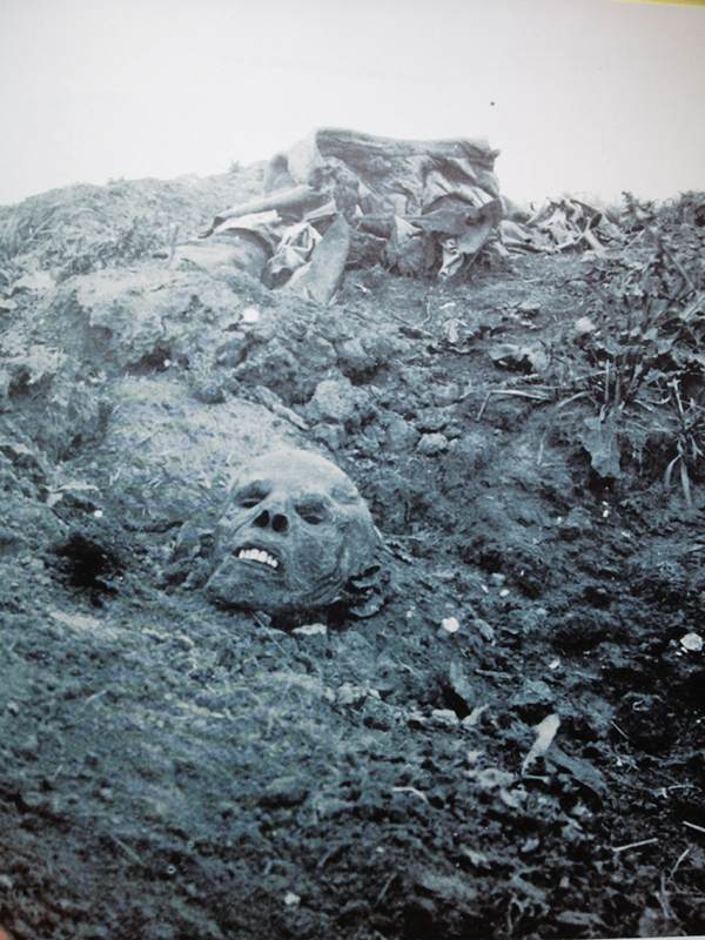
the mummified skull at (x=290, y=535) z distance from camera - 76.9 cm
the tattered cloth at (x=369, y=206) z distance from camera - 110.9 cm
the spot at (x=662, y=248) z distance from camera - 103.7 cm
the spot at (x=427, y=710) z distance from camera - 71.0 cm
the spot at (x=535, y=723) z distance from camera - 71.3 cm
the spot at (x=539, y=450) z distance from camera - 88.6 cm
